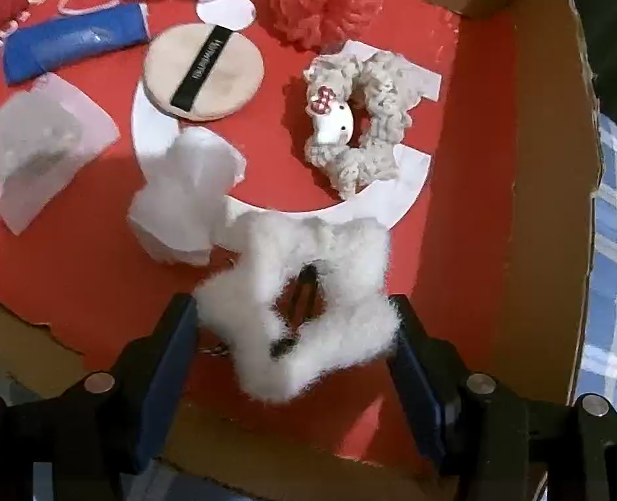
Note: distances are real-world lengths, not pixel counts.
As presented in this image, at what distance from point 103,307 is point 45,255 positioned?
0.104ft

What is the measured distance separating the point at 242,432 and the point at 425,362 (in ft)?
0.223

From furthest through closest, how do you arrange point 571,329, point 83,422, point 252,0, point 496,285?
point 252,0 > point 496,285 > point 571,329 > point 83,422

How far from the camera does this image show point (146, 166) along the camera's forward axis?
0.498 feet

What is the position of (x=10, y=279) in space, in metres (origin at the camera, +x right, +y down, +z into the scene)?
(-0.110, 0.015, 0.122)

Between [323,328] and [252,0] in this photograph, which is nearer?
[323,328]

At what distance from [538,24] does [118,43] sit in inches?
8.05

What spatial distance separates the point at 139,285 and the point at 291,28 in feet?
0.438

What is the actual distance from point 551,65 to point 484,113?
0.045 metres

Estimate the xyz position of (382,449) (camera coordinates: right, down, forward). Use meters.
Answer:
(0.028, 0.074, 0.135)

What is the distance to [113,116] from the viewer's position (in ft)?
0.506

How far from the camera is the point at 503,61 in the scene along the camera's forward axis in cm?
18.2

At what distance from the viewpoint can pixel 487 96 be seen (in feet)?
0.591

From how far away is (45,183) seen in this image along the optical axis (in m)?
0.134

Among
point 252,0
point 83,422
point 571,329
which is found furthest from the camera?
point 252,0

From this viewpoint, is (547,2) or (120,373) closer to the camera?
(120,373)

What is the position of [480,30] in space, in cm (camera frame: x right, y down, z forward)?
(10.8, -13.1, 20.7)

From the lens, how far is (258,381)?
10.5 centimetres

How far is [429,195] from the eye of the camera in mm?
174

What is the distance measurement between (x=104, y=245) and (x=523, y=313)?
14.7cm

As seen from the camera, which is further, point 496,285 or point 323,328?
point 496,285

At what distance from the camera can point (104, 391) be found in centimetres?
7.2

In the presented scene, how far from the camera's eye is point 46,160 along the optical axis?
0.442 ft
